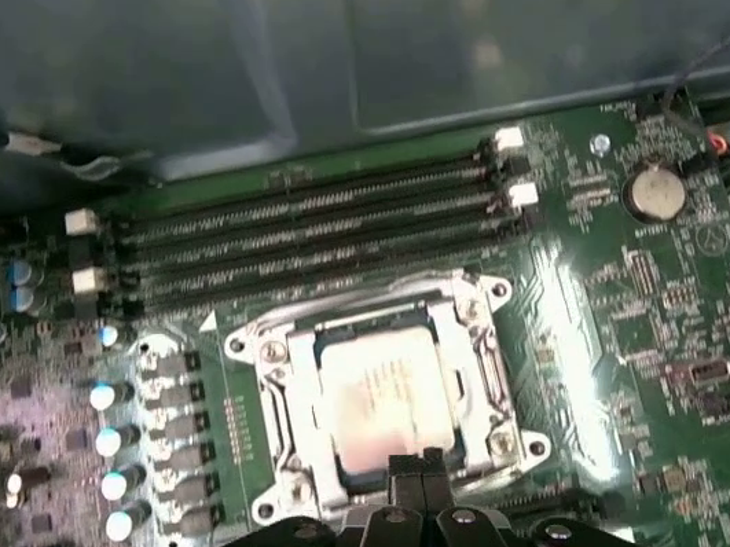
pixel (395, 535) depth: 10cm
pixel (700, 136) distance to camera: 20cm
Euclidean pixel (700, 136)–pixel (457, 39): 12cm
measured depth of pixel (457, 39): 15cm
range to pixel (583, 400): 19cm
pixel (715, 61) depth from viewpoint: 19cm
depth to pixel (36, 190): 19cm
